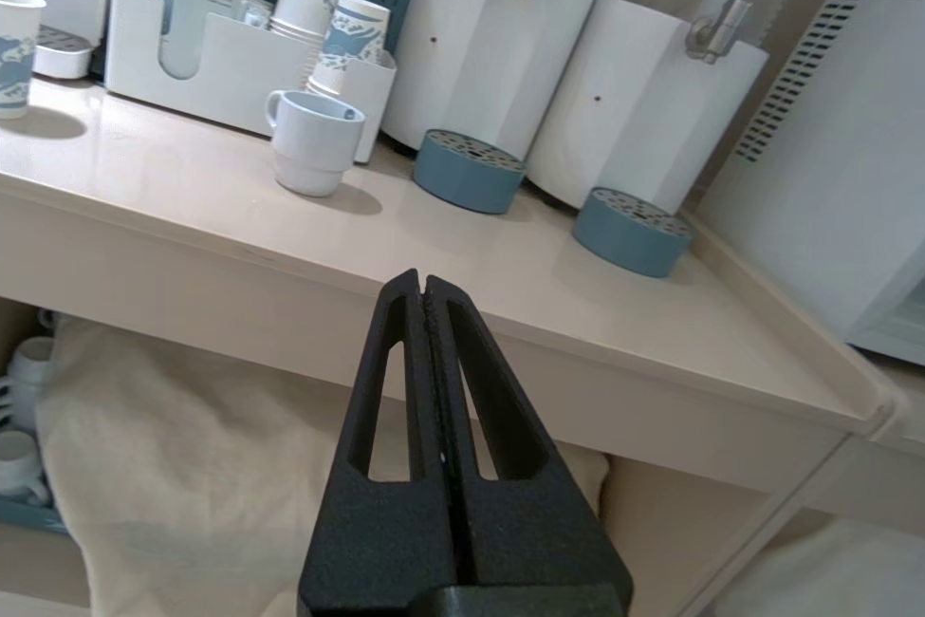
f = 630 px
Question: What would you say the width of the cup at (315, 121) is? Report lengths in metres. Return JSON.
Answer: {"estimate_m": 0.072}

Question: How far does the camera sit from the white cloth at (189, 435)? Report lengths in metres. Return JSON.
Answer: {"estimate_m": 0.715}

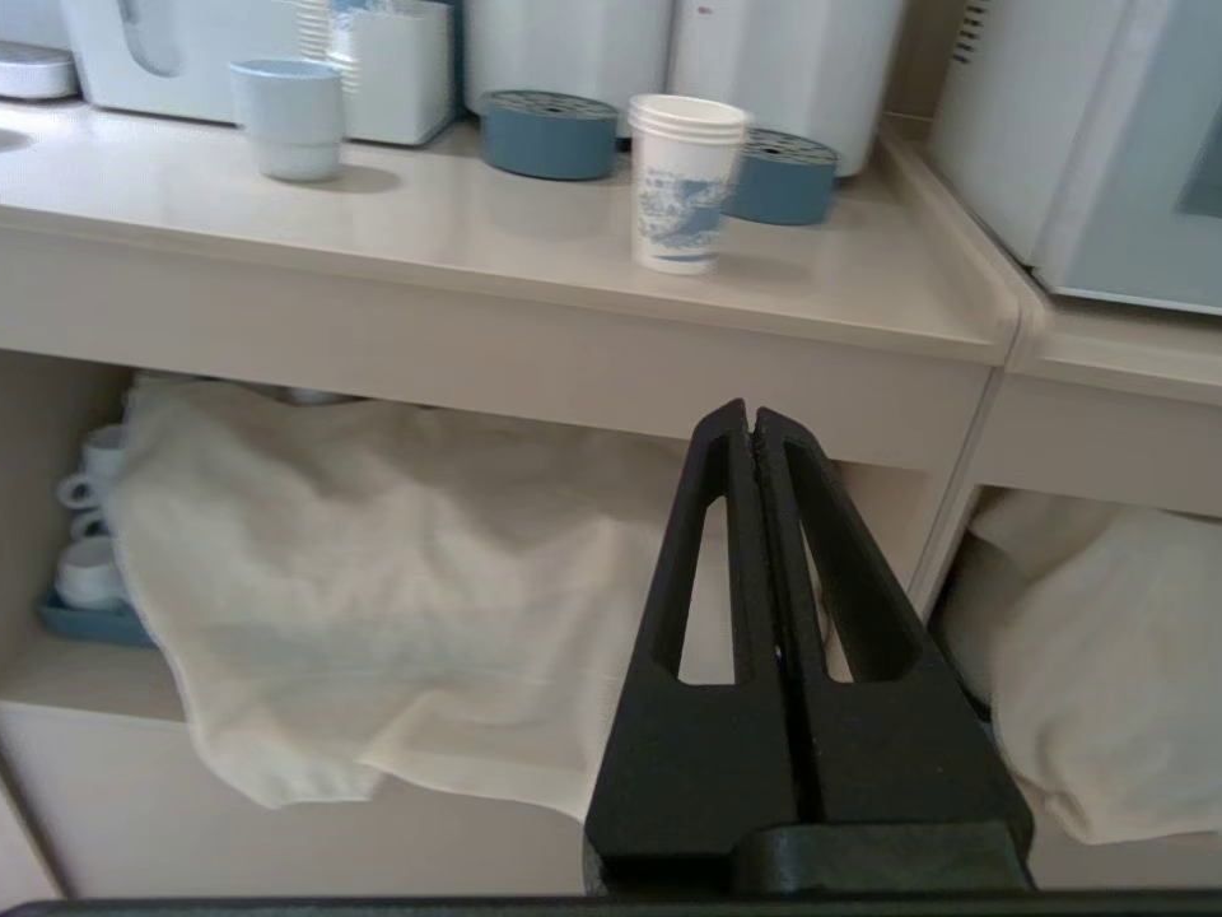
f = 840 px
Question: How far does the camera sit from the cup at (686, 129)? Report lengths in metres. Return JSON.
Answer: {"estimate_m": 0.496}

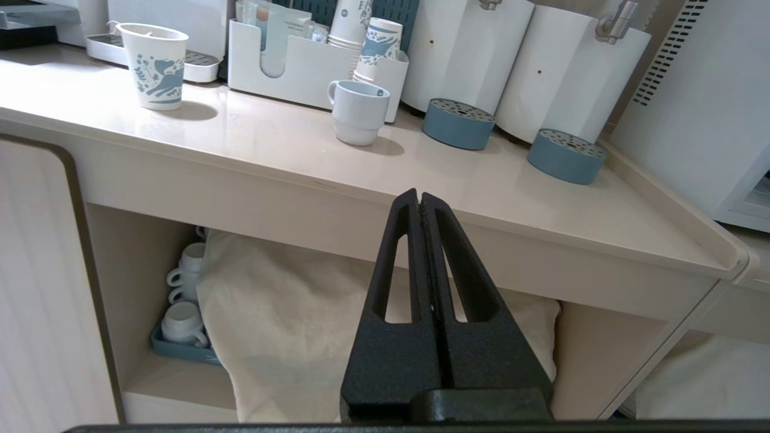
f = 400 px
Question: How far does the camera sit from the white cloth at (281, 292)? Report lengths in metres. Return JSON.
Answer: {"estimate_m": 0.725}

